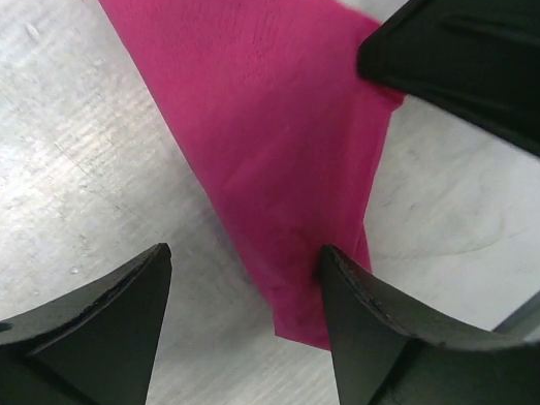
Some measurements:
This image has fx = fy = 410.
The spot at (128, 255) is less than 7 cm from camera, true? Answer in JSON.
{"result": false}
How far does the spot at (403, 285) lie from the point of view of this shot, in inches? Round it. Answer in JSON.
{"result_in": 7}
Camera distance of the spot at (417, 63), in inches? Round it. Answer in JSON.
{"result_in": 5}
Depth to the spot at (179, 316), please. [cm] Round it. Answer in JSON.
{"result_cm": 16}
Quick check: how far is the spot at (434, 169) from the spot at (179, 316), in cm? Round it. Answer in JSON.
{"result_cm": 12}
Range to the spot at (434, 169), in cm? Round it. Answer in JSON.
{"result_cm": 17}
